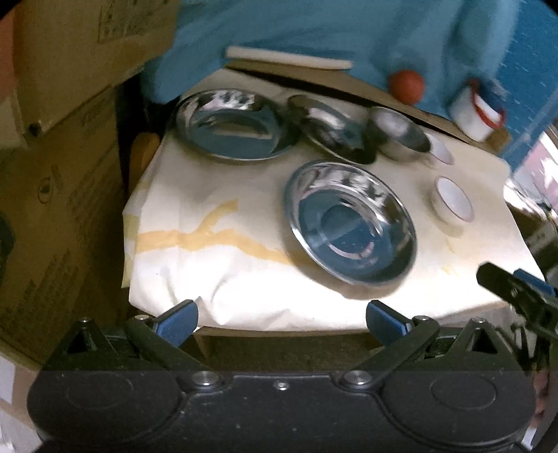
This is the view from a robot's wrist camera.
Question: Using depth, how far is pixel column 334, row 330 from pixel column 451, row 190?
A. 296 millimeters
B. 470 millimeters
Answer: A

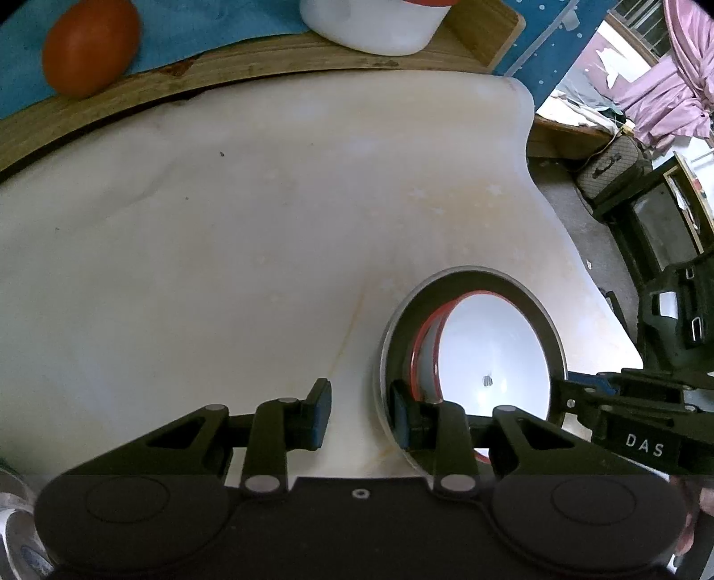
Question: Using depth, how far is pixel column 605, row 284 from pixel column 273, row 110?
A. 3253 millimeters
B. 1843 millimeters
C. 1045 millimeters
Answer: B

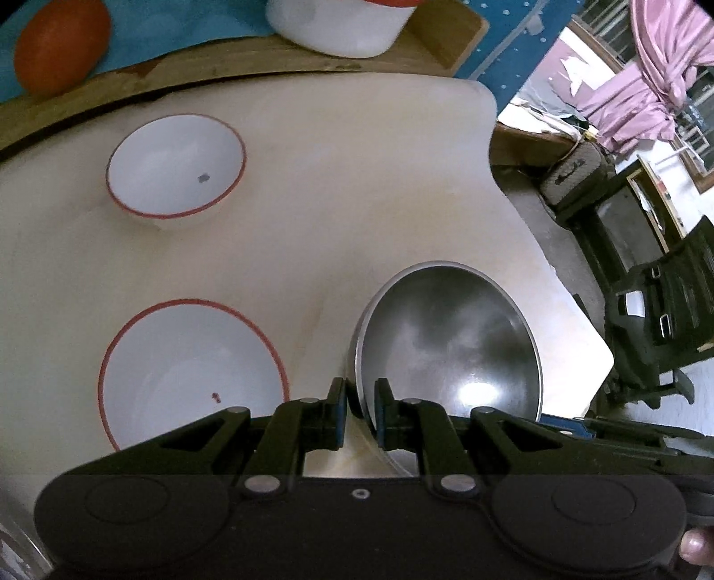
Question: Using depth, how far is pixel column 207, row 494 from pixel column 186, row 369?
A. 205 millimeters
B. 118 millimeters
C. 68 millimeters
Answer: B

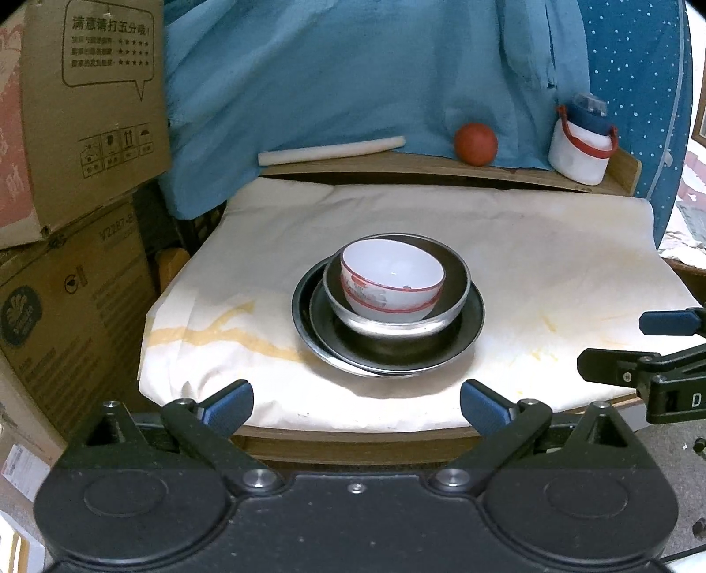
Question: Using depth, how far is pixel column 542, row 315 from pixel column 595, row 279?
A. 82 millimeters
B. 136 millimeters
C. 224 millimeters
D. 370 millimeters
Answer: B

